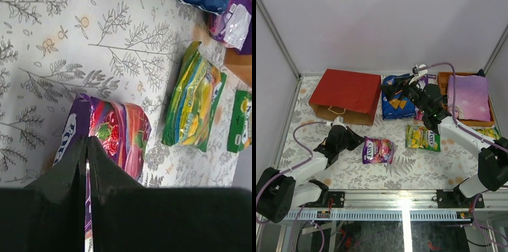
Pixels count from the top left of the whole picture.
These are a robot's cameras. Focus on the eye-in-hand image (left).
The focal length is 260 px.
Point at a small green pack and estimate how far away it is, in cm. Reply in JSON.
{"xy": [243, 121], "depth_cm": 56.8}
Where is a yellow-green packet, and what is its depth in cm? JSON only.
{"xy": [195, 106], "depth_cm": 33.3}
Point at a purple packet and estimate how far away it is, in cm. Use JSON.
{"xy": [114, 135], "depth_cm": 21.3}
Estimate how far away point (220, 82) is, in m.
0.42
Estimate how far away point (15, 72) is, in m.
0.18
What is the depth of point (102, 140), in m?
0.20
